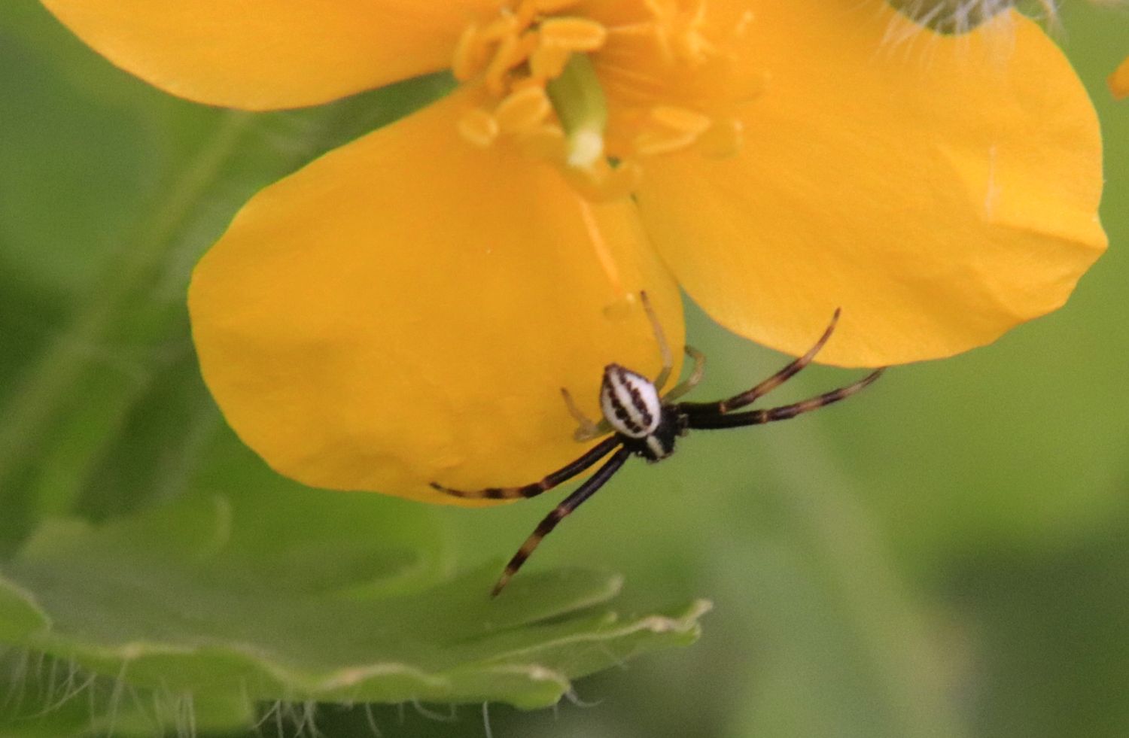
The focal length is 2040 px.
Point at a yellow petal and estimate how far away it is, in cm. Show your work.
Pixel: (424, 313)
Edges: (196, 340), (671, 282)
Size in the image = sqrt((671 - 196)^2 + (340 - 282)^2) = 479 px
Actual size ≈ 1.1 cm
Depth = focal length * actual size / size in the image = 2040 * 1.1 / 479 = 4.7 cm
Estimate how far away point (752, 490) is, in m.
0.08
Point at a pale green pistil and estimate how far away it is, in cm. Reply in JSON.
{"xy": [579, 110], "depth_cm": 4.6}
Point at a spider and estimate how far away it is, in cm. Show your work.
Pixel: (652, 428)
Edges: (445, 492), (838, 320)
Size in the image = sqrt((838 - 445)^2 + (492 - 320)^2) = 429 px
Actual size ≈ 1.2 cm
Depth = focal length * actual size / size in the image = 2040 * 1.2 / 429 = 5.7 cm
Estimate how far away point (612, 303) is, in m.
0.05
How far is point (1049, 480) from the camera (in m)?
0.08
